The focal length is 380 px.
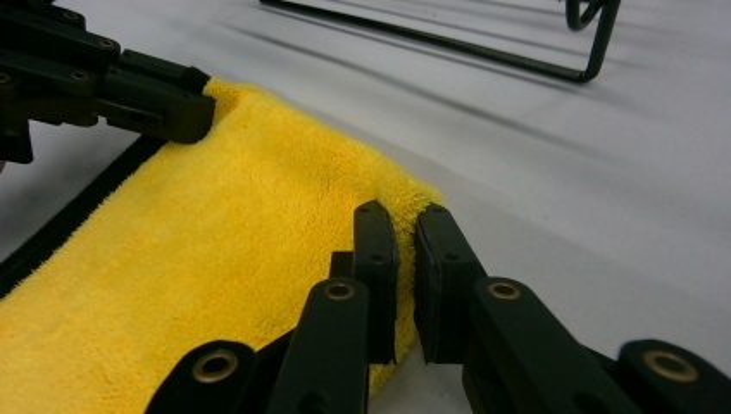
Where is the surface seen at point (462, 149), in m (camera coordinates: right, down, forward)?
(0.036, -0.021, 0.136)

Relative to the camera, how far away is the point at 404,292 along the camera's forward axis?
0.093m

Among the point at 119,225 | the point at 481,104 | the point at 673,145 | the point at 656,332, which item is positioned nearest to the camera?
the point at 656,332

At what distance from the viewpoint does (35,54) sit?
152 millimetres

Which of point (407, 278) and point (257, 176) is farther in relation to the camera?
point (257, 176)

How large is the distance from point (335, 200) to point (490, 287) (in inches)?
2.47

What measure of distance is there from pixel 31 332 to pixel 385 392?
132 millimetres

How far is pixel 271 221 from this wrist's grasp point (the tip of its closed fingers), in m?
0.044

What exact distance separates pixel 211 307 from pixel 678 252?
132 millimetres

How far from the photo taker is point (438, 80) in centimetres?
15.6

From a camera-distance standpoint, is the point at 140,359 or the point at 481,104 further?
the point at 481,104

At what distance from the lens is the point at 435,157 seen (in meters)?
0.138

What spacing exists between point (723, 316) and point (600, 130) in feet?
0.203

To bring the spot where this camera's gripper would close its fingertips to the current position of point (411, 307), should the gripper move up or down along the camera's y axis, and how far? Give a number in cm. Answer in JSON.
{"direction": "down", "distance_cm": 1.8}

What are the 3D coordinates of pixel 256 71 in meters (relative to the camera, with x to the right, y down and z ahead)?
(-0.058, -0.072, 0.200)

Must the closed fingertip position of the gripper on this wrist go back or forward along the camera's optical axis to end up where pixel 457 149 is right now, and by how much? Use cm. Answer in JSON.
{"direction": "forward", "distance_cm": 2.4}

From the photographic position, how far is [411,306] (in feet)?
0.300

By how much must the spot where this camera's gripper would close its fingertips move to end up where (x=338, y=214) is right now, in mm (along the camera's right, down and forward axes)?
(-17, -4, 3)

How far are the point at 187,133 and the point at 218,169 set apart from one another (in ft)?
0.076

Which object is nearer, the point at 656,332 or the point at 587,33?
the point at 656,332

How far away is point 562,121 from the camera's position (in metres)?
0.129

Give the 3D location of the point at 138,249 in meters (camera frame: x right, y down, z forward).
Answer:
(-0.091, 0.017, 0.150)

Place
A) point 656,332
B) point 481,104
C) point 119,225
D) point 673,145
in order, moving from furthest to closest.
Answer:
point 119,225 > point 481,104 > point 673,145 > point 656,332

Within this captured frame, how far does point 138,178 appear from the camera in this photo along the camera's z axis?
175 mm

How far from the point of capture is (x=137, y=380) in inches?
4.08

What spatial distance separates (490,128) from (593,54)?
0.039m

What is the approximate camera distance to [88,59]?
0.516ft
